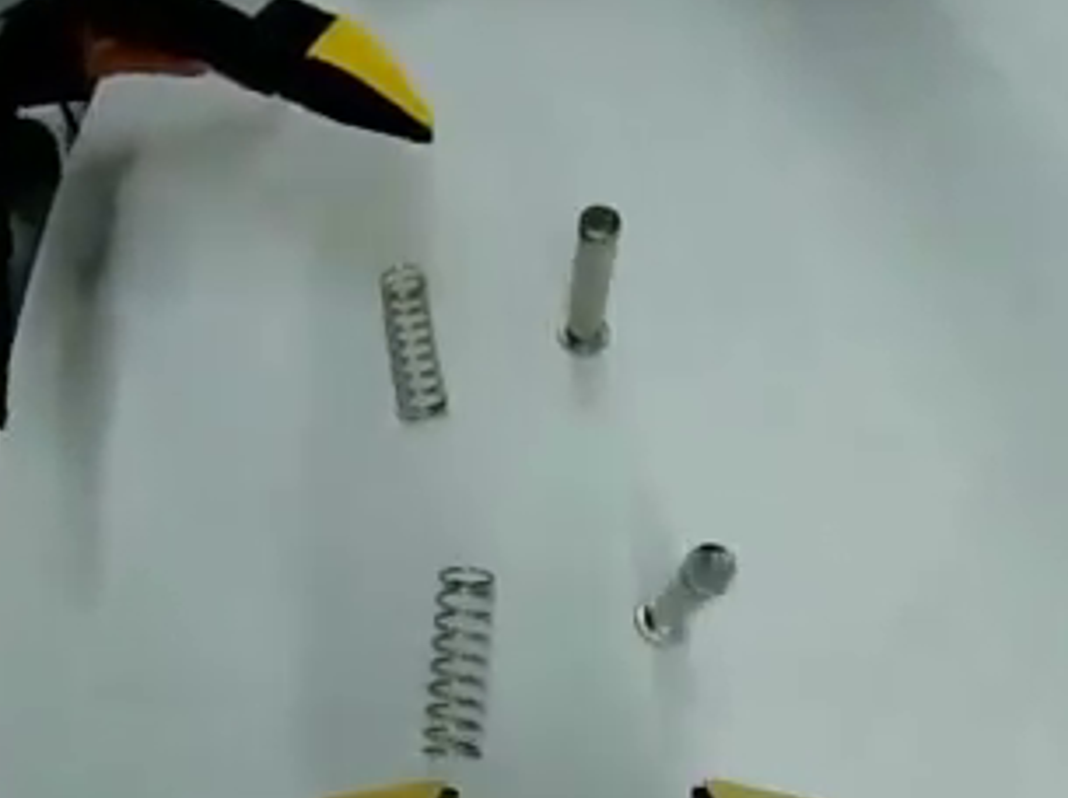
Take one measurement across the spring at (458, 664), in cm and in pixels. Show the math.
Actual size: about 5.3 cm
Edge pixels: (452, 758), (465, 569)
Size in the image = sqrt((465 - 452)^2 + (758 - 569)^2) = 189 px
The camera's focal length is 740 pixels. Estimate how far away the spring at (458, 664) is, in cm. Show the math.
Distance from the camera = focal length * actual size / size in the image = 740 * 5.3 / 189 = 20.8 cm
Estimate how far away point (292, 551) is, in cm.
20.8
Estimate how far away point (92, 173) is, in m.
0.267
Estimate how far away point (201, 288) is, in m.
0.243
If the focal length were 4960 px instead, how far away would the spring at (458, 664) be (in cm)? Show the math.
Distance from the camera = focal length * actual size / size in the image = 4960 * 5.3 / 189 = 139.1 cm
